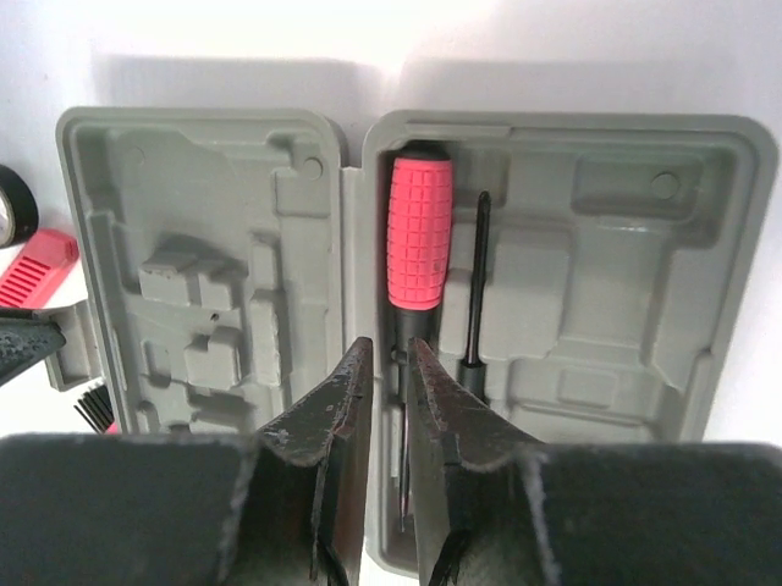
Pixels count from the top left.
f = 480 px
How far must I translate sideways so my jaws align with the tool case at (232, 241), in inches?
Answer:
Something like 2.7 inches left.
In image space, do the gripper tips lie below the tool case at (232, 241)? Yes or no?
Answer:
Yes.
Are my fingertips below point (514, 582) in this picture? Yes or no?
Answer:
No.
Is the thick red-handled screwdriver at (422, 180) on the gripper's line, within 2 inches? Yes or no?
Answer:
Yes
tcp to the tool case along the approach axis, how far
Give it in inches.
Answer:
About 2.6 inches along the axis.
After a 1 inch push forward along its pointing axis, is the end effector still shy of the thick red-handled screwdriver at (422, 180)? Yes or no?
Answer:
Yes
